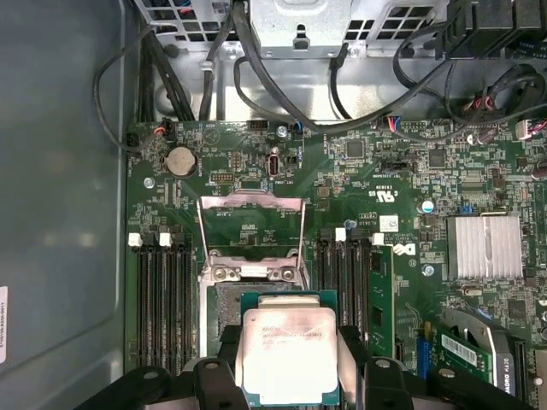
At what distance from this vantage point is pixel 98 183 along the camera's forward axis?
0.208 metres

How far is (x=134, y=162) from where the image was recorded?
24.1 cm

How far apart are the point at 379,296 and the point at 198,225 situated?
12.9cm

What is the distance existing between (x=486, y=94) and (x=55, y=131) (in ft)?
0.861

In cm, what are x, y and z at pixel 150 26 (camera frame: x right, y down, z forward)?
(-8.3, -12.5, 23.1)

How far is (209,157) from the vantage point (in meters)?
0.241

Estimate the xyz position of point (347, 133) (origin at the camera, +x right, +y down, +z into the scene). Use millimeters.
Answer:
(54, -54, 241)

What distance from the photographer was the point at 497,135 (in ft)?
0.787

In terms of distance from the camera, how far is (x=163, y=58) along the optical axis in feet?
0.822

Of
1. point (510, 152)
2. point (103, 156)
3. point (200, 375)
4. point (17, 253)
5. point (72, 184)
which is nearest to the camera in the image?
point (200, 375)

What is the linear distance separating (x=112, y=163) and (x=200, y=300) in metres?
0.110

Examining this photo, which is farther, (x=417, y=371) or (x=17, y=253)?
(x=417, y=371)

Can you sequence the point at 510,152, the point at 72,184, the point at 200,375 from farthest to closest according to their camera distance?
the point at 510,152, the point at 72,184, the point at 200,375

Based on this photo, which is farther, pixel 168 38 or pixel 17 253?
pixel 168 38

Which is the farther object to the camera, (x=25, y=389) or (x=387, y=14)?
(x=387, y=14)

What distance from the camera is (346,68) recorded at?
0.257 m

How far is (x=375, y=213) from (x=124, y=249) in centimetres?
17.7

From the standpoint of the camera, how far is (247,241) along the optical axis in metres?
0.237

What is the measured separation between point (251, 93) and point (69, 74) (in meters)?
0.123

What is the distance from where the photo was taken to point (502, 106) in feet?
0.809

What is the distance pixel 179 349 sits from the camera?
23.0 cm

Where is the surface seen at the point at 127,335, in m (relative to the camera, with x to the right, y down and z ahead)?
(-0.099, 0.087, 0.232)

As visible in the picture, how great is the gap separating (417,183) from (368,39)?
0.113 m
